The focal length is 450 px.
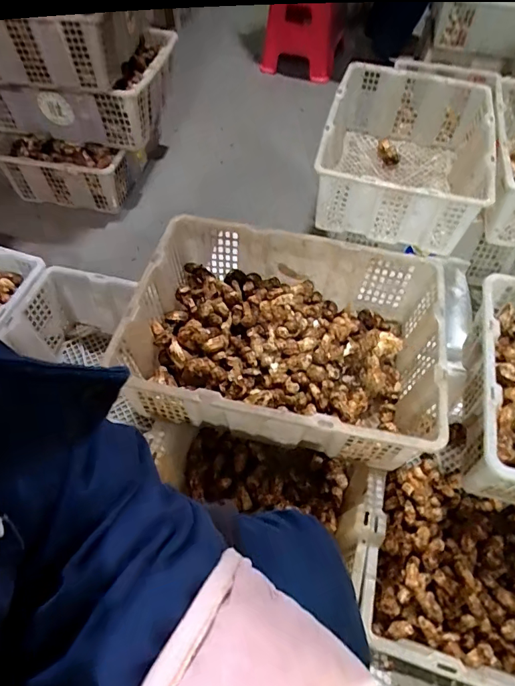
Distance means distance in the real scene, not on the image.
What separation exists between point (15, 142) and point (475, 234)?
48.26 inches

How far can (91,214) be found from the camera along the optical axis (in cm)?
130.6

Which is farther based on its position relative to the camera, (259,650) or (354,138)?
(354,138)

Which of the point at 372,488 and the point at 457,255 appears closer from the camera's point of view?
the point at 372,488

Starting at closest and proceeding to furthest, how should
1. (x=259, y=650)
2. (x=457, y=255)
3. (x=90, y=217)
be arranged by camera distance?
(x=259, y=650) → (x=457, y=255) → (x=90, y=217)

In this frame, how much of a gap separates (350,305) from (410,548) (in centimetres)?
43.9

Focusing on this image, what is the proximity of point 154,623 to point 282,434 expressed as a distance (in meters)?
0.444

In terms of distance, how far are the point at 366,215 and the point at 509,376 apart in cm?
45.9

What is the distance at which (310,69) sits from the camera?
1.630 metres

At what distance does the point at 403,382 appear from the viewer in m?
0.803

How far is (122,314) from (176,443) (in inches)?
10.60

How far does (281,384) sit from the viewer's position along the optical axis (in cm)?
73.0

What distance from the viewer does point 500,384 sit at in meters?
0.650

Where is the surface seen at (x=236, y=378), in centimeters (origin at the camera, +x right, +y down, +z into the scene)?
(-3.4, 5.6, 71.3)

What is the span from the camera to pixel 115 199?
1.253 m

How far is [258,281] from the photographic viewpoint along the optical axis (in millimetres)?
839

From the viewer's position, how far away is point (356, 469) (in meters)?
0.839

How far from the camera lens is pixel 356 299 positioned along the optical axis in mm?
847

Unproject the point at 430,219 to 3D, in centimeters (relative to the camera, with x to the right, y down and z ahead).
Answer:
(35.2, -25.1, 90.9)

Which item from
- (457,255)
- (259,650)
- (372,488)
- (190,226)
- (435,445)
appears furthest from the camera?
(457,255)

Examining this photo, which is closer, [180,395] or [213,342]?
[180,395]

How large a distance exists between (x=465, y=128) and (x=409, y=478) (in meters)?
0.898

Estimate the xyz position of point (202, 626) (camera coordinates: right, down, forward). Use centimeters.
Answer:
(-3.0, 15.5, 24.5)
